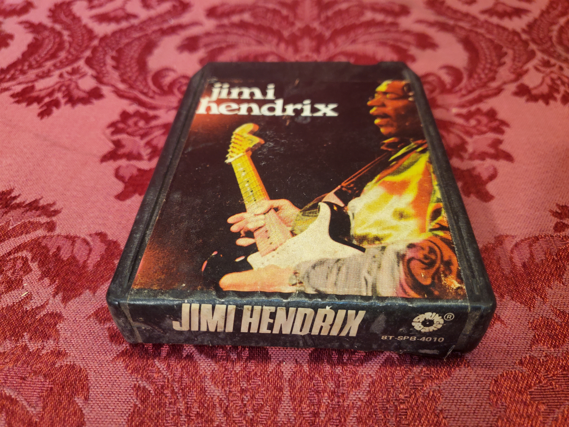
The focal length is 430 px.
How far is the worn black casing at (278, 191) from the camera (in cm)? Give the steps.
Endpoints: (107, 296), (495, 299)
Actual span: about 15.1 cm
Span in the image = sqrt((495 - 107)^2 + (299 - 296)^2) = 388 px
Depth = focal length * actual span / span in the image = 430 * 15.1 / 388 = 16.7 cm
